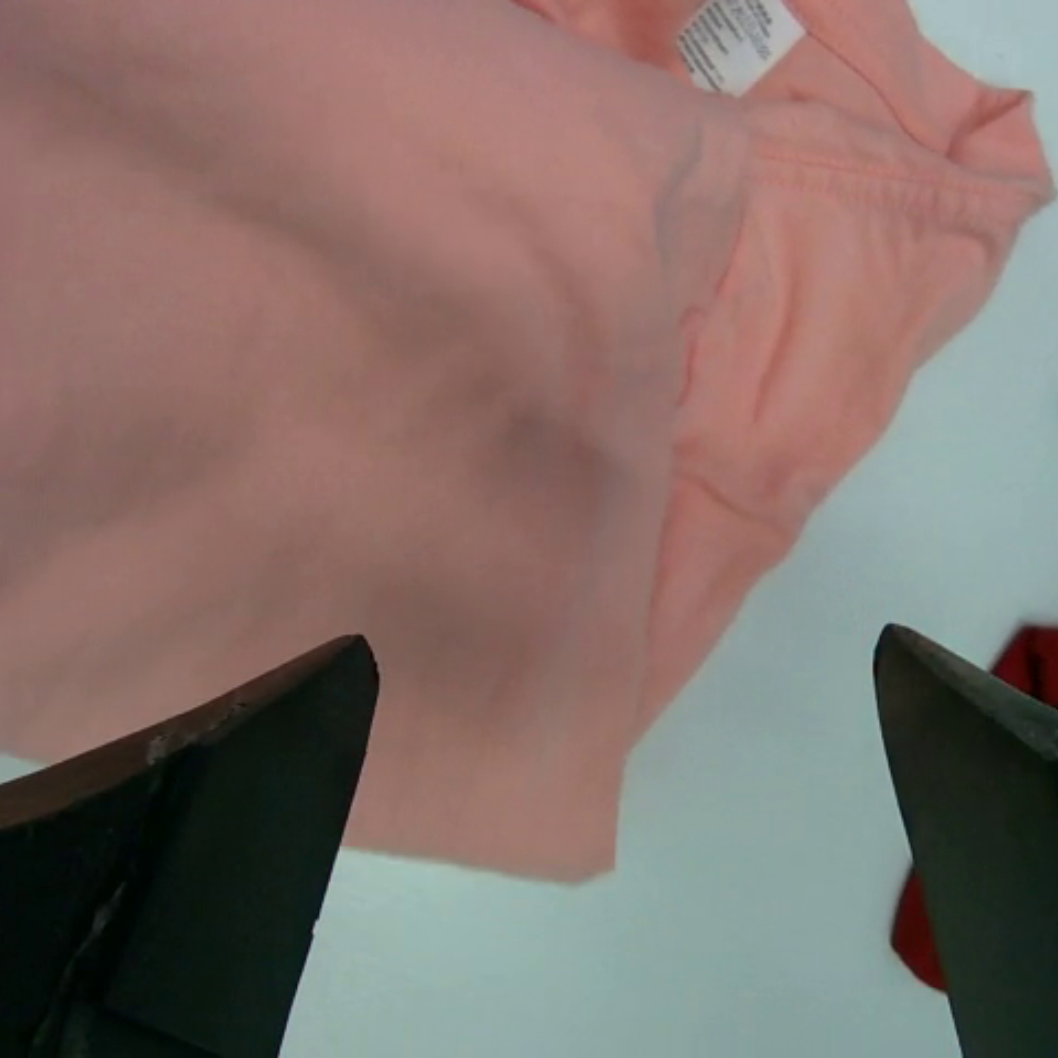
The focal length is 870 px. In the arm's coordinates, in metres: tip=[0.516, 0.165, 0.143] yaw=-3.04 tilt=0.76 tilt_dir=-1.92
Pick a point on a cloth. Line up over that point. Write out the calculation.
Cloth: at (441, 331)
Spot straight below the gripper: (523, 559)
Error right in the image ≈ -0.018 m
Error up in the image ≈ 0.055 m
Image right, in the arm's axes = (cos(yaw), sin(yaw)) = (cos(-3.04), sin(-3.04)) = (-0.995, -0.101)
Image up, in the arm's axes = (-sin(yaw), cos(yaw)) = (0.101, -0.995)
Move = error right · image right + error up · image up = -0.018 · (-0.995, -0.101) + 0.055 · (0.101, -0.995) = (0.023, -0.053) m
New position = tip + move = (0.516, 0.165) + (0.023, -0.053) = (0.539, 0.112) m
Distance to move = √(0.023² + (-0.053)²) = 0.058 m
Already lined up (within 0.02 m)? 0.058 ≥ 0.02, so no
